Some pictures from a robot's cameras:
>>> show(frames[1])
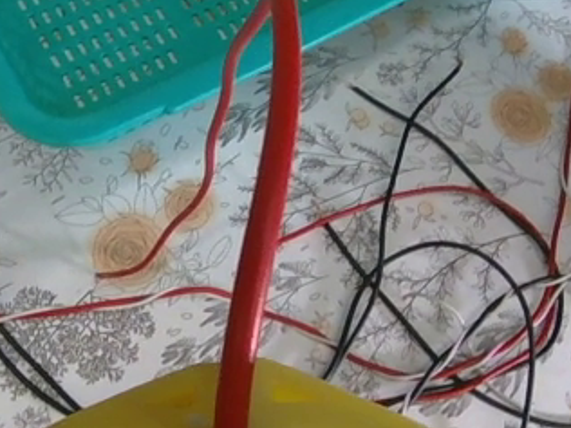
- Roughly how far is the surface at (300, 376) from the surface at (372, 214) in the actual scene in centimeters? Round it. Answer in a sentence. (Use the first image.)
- They're about 33 centimetres apart.
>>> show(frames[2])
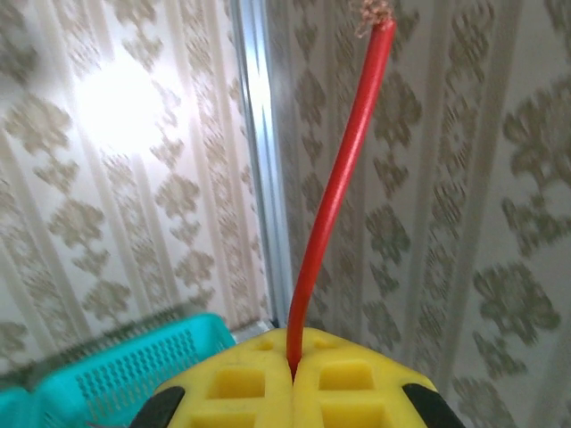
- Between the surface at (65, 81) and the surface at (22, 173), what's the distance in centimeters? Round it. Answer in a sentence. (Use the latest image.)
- I get 13 centimetres.
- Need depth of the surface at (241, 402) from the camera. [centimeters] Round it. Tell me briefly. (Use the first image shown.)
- Around 8 centimetres.
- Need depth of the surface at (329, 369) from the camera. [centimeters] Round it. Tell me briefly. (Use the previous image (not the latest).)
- 38 centimetres from the camera.
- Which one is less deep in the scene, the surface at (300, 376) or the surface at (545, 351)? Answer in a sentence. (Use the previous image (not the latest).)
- The nearer one is the surface at (300, 376).
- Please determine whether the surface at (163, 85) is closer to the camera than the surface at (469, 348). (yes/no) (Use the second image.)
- No.
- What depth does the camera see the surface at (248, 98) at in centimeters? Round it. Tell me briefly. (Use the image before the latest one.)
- 42 centimetres from the camera.
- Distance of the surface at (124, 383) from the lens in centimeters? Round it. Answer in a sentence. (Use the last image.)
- The surface at (124, 383) sits about 52 centimetres away.
